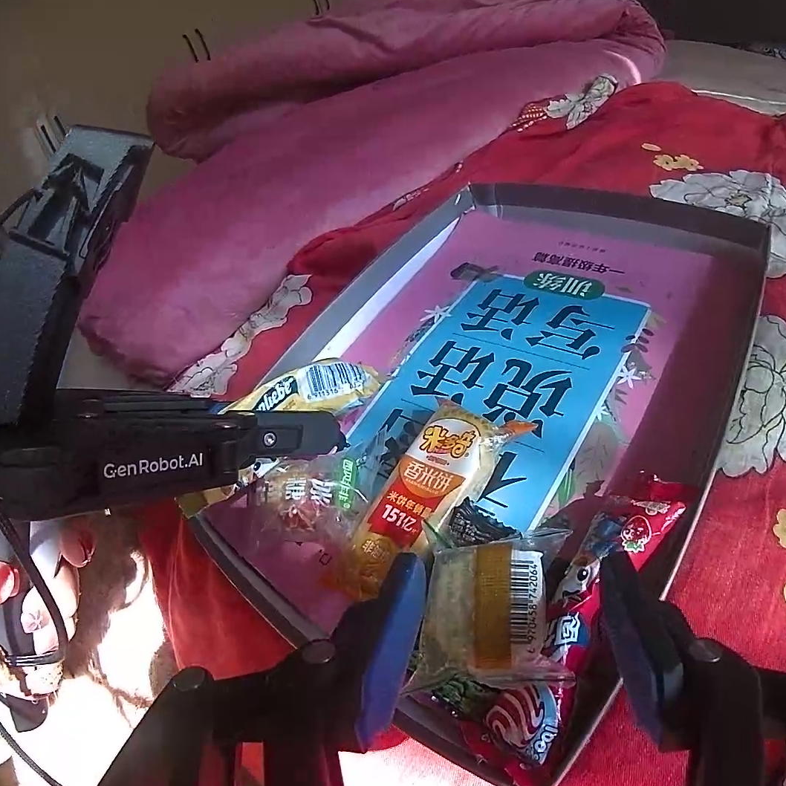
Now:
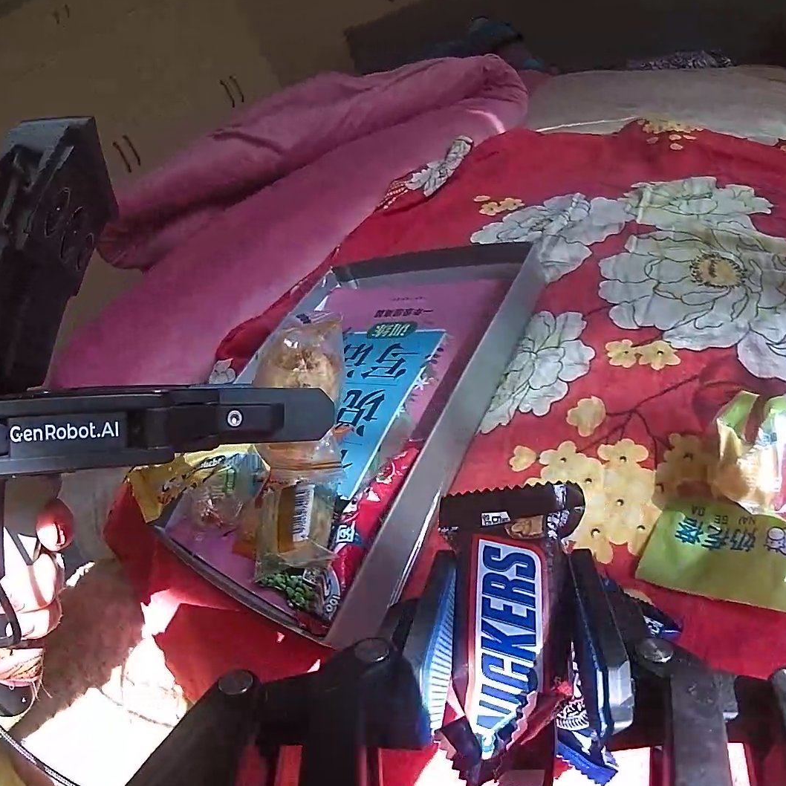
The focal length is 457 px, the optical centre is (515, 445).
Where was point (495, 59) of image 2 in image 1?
[635, 5]
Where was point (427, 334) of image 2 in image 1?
[622, 305]
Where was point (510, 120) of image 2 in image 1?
[646, 72]
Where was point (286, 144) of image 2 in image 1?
[395, 43]
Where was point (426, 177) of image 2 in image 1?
[567, 108]
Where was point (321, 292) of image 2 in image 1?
[451, 213]
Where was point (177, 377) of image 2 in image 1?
[232, 289]
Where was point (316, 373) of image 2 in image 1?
moved
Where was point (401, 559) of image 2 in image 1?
hidden
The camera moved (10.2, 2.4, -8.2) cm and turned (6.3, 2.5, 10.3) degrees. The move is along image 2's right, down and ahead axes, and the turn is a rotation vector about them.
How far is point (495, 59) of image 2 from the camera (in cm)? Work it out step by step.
In image 1: (635, 5)
Lens distortion: too large to triangulate
Depth ≈ 72.7 cm
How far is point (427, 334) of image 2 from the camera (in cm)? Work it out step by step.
In image 1: (622, 305)
Lens distortion: too large to triangulate
Depth ≈ 33.1 cm
